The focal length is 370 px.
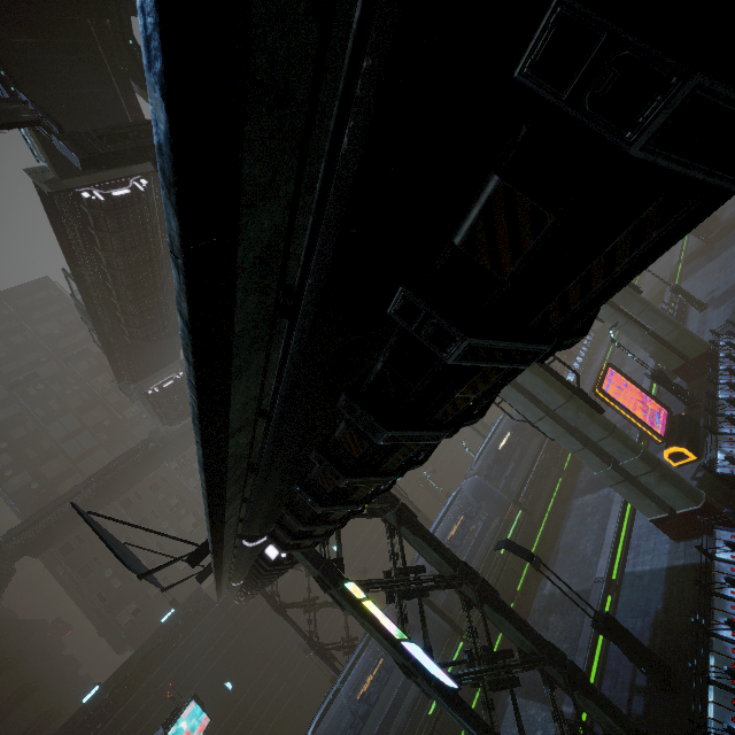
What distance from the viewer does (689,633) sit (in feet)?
36.3

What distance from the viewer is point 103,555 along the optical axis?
36844 mm

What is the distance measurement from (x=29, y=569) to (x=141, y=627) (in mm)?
53584

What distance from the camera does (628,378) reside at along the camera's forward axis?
17.9 m

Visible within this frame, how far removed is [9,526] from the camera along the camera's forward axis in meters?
71.6

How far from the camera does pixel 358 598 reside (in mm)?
8844

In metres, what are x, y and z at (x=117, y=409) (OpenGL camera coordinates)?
(-30.46, -5.11, -44.81)

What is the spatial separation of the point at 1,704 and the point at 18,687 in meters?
1.32

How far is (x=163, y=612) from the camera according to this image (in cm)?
3703

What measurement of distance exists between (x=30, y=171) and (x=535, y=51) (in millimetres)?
23475

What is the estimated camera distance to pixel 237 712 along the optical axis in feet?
87.4

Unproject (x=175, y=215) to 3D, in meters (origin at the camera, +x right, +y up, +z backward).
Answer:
(-0.88, 0.70, -1.69)

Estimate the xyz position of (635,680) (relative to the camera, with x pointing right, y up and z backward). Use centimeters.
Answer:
(830, -969, -1138)

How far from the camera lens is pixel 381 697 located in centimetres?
1580

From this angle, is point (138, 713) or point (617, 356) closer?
point (138, 713)

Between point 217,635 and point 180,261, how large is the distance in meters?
35.9

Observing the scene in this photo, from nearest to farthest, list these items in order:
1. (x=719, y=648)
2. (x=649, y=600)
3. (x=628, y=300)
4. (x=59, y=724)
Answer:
(x=719, y=648) < (x=649, y=600) < (x=628, y=300) < (x=59, y=724)

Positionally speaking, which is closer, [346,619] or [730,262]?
[346,619]

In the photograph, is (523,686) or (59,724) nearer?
(523,686)

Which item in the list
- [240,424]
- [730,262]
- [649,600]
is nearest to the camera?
[240,424]

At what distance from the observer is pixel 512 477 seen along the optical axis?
2709cm

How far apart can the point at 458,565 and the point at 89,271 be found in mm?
24262

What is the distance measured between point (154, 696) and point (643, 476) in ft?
111
